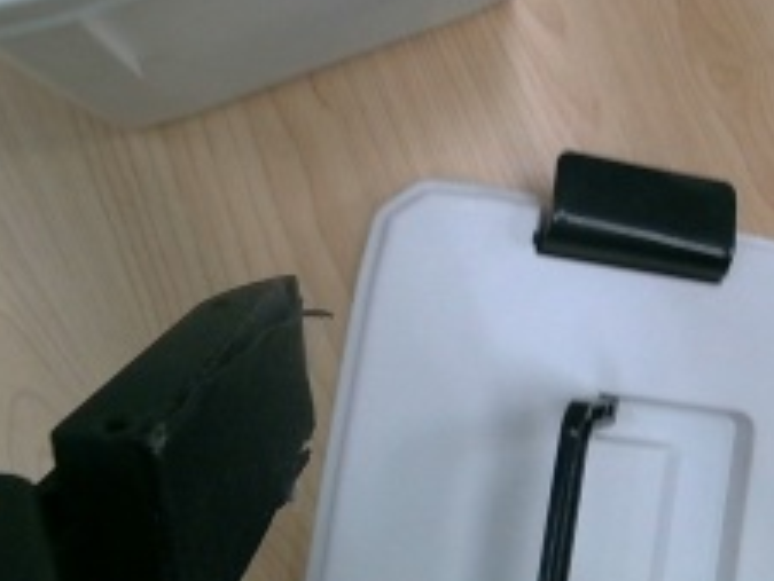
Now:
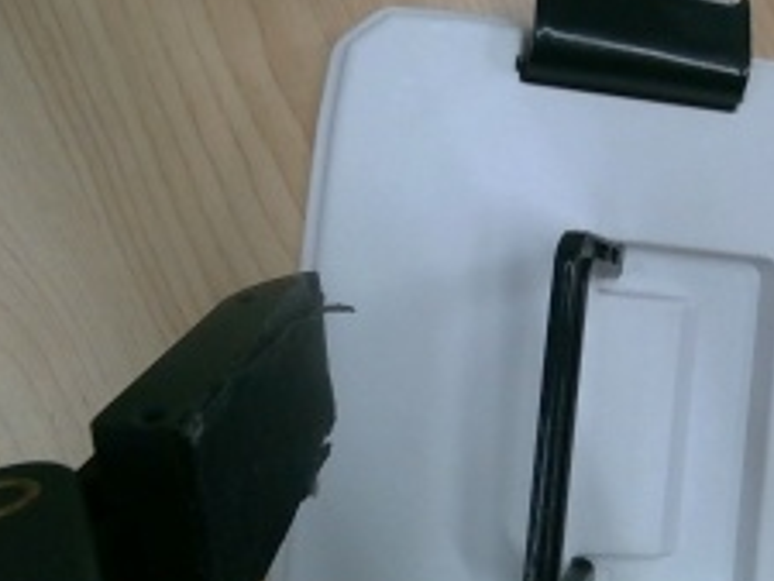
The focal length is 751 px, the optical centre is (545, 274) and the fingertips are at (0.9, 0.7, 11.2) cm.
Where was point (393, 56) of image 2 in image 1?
[429, 227]
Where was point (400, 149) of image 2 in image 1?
[430, 309]
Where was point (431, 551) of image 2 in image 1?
out of view
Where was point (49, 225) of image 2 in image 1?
[114, 354]
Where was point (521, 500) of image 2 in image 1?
out of view
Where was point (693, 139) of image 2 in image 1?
[683, 308]
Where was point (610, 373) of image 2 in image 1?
[602, 510]
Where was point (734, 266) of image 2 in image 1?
[713, 418]
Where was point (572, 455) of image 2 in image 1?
[569, 573]
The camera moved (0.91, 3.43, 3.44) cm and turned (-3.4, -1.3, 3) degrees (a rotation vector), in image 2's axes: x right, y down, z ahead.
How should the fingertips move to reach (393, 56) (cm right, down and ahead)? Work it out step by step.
Same point in image 1: (429, 227)
Lens distortion: small
Corrected for the turn = (429, 227) rotated by (3.4, 1.3, -3) degrees = (442, 188)
Parallax in y = 188 - 56 = 132 px
Pixels from centre = 188 - 274 = -86 px
Depth = (focal length · move down - pixels from centre · move ahead) / parallax = (751 · 3.43 - (-86) · 3.44) / 132 = (2575.93 - (-295.84)) / 132 = 2871.77 / 132 = 21.8 cm
Right of the camera = (x - centre x) · depth / focal length = (393 - 545) · 21.8 / 751 = -4.4 cm
Down from the camera = (y - centre y) · depth / focal length = (56 - 274) · 21.8 / 751 = -6.3 cm
Offset = (right, down, depth) - fingertips = (-4.4, -6.3, 21.8) - (0.9, 0.7, 11.2) = (-5.3, -7.0, 10.6) cm
Between the fingers? no
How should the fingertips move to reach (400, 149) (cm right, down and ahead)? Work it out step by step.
Same point in image 1: (430, 309)
Lens distortion: small
Corrected for the turn = (430, 309) rotated by (3.4, 1.3, -3) degrees = (448, 270)
Parallax in y = 270 - 149 = 121 px
Pixels from centre = 270 - 274 = -4 px
Depth = (focal length · move down - pixels from centre · move ahead) / parallax = (751 · 3.43 - (-4) · 3.44) / 121 = (2575.93 - (-13.76)) / 121 = 2589.69 / 121 = 21.4 cm
Right of the camera = (x - centre x) · depth / focal length = (400 - 545) · 21.4 / 751 = -4.1 cm
Down from the camera = (y - centre y) · depth / focal length = (149 - 274) · 21.4 / 751 = -3.6 cm
Offset = (right, down, depth) - fingertips = (-4.1, -3.6, 21.4) - (0.9, 0.7, 11.2) = (-5.0, -4.3, 10.2) cm
Between the fingers? no
